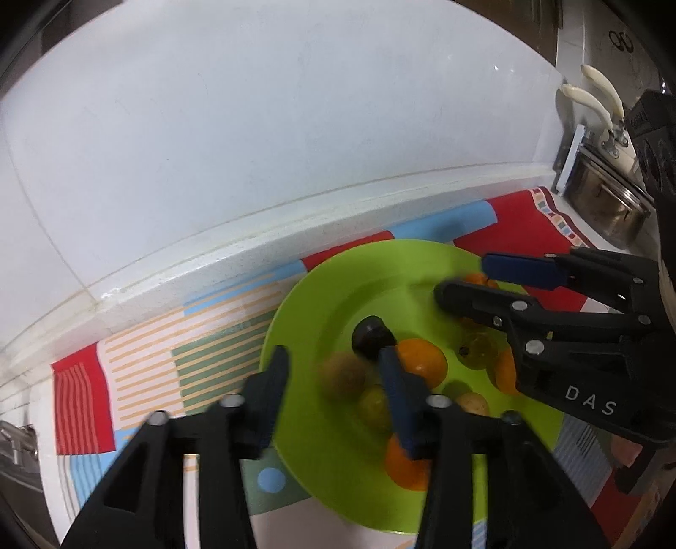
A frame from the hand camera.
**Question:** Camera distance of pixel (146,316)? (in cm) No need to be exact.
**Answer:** 17 cm

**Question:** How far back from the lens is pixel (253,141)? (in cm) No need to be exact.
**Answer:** 14 cm

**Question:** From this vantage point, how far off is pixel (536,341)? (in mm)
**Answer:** 65 mm

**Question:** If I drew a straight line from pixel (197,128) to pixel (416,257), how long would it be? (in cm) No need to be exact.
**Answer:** 19 cm

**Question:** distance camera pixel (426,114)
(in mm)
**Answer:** 178 mm

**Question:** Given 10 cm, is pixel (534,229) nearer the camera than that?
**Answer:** no

